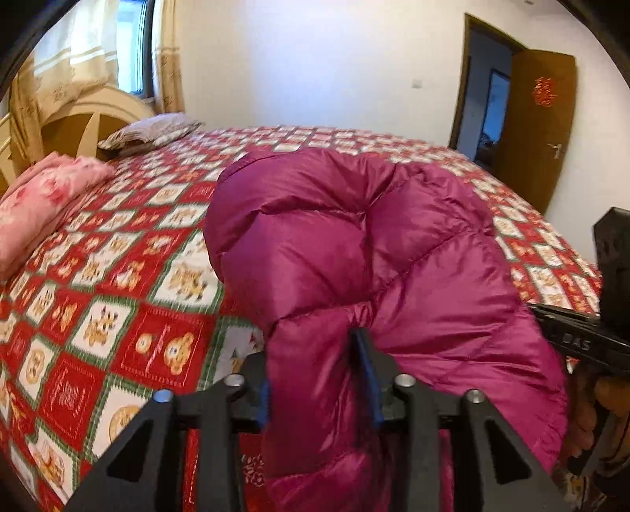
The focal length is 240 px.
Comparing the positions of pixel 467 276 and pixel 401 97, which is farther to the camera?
pixel 401 97

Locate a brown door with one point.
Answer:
(539, 126)

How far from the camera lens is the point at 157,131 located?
872 mm

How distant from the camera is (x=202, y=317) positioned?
0.23m

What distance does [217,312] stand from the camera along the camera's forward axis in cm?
23.1

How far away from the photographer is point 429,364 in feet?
0.34

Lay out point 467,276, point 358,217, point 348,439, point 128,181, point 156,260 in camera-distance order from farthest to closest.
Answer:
point 128,181 → point 156,260 → point 358,217 → point 467,276 → point 348,439

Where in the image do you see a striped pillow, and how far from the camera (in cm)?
[151, 132], 83.4 cm

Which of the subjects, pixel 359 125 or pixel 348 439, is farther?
pixel 359 125

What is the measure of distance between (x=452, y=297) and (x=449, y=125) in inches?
99.51

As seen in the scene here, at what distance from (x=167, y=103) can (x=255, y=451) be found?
197.5cm

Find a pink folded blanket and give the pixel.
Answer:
[43, 205]

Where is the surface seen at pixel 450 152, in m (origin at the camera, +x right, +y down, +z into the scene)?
(0.688, -0.613, 1.004)

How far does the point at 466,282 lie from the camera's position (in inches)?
4.75

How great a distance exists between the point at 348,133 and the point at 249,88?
1.30 metres

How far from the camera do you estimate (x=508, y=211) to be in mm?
506

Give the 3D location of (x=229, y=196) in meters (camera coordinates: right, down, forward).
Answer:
(-0.054, -0.046, 0.139)

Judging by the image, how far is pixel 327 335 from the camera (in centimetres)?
10.6

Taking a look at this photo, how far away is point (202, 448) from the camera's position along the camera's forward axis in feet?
0.14

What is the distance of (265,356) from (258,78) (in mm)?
2300
